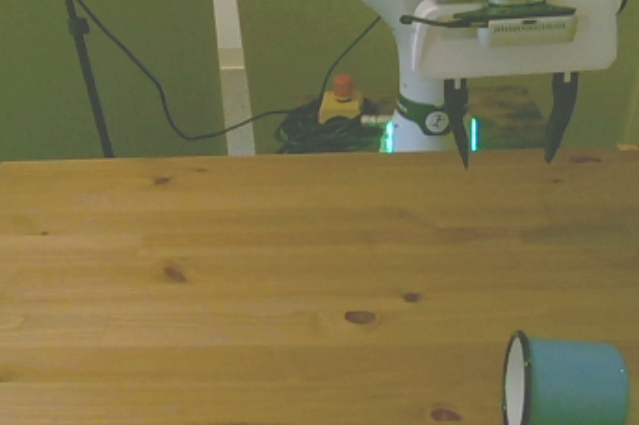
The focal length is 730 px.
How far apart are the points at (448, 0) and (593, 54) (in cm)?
15.4
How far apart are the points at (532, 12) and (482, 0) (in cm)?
4.9
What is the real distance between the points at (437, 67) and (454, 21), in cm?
4.7
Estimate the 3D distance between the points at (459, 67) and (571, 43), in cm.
10.7
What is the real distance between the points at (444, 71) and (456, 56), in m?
0.02
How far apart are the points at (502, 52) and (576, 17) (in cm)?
7.5
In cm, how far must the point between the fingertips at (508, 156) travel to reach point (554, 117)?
6.3
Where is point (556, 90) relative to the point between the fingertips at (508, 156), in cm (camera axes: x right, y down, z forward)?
3.7, -6.3, -4.5
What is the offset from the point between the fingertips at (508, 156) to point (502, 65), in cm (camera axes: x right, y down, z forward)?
-2.1, -8.4, -6.1
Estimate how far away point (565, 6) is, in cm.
68.3
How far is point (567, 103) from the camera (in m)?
0.73
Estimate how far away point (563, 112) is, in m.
0.73
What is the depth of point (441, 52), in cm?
70.6
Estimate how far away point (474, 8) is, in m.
0.68
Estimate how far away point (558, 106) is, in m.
0.73
